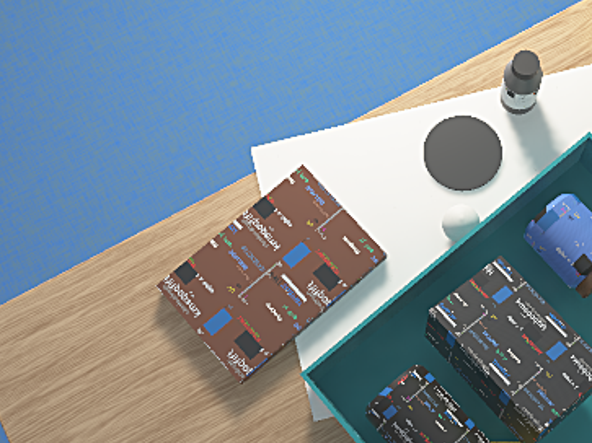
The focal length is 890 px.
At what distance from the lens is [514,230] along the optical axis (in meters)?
0.98

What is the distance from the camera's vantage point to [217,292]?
1.00 m

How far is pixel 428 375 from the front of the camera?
2.823 ft

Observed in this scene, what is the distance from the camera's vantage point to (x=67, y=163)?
1.86 m

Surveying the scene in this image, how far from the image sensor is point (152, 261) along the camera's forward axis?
1035mm

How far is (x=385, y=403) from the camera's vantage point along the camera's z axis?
84.1 centimetres

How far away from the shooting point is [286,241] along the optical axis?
1.00m
